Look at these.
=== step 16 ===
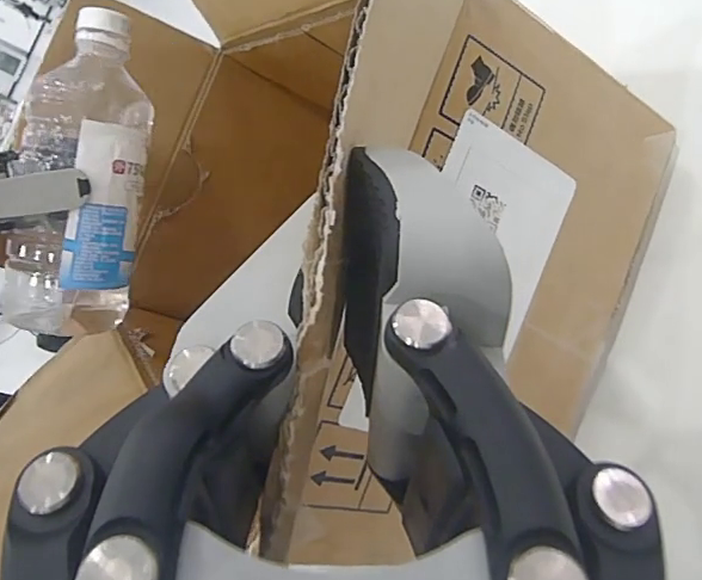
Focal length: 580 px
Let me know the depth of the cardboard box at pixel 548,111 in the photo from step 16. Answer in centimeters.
21.2 centimetres
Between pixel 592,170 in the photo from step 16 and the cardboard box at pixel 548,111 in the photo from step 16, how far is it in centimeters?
4.2 centimetres
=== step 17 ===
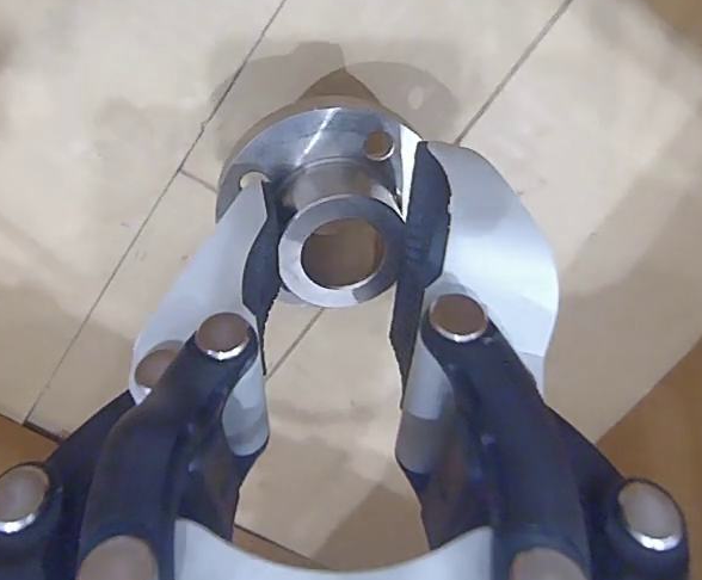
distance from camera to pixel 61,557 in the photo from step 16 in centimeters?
6.9 centimetres
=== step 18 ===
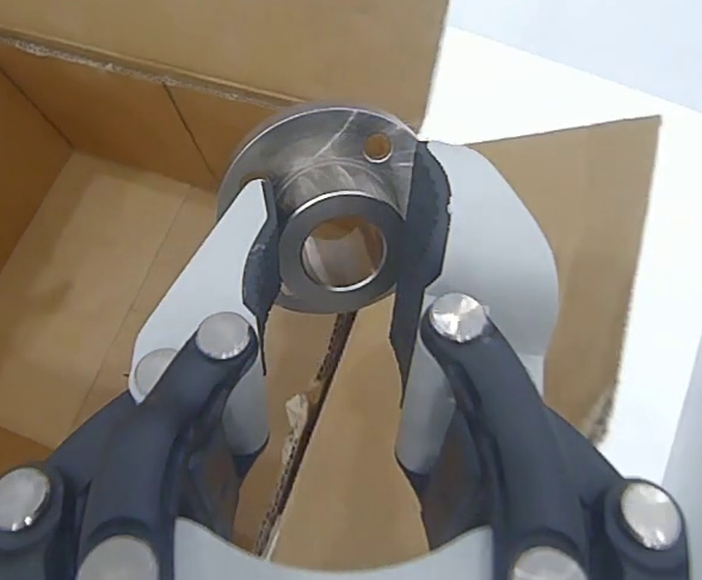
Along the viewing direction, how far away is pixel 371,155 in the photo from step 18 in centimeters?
12.2 centimetres
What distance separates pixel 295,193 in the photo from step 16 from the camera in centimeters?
53.7 centimetres
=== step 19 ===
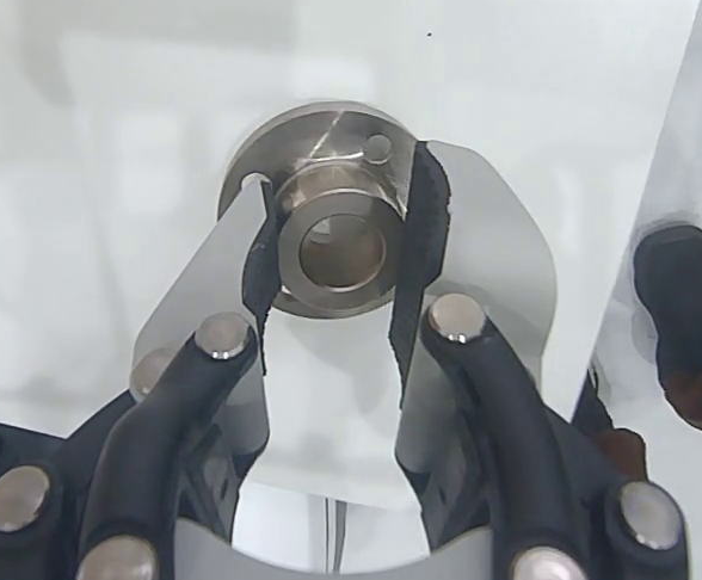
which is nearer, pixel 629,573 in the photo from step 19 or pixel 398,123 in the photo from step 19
pixel 629,573 in the photo from step 19
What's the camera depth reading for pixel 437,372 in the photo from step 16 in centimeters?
8.3 centimetres
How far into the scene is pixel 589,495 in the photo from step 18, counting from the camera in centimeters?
7.7 centimetres
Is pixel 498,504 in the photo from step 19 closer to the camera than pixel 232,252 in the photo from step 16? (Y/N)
Y
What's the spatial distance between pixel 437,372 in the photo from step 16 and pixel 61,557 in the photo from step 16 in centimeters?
5.1 centimetres
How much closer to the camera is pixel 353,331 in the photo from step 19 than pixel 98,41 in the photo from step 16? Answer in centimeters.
13.5 centimetres
